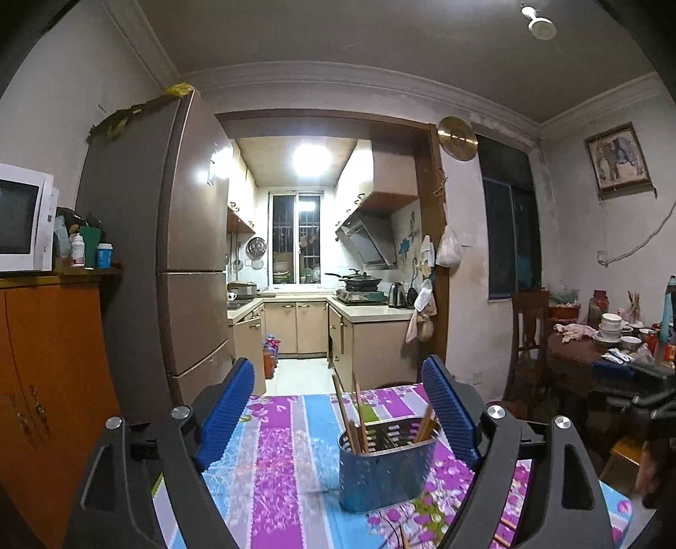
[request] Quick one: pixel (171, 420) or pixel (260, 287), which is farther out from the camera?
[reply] pixel (260, 287)
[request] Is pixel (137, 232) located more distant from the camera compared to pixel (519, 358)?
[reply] No.
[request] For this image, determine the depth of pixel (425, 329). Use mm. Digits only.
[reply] 1611
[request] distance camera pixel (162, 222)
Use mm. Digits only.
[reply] 690
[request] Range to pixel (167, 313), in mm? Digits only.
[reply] 707
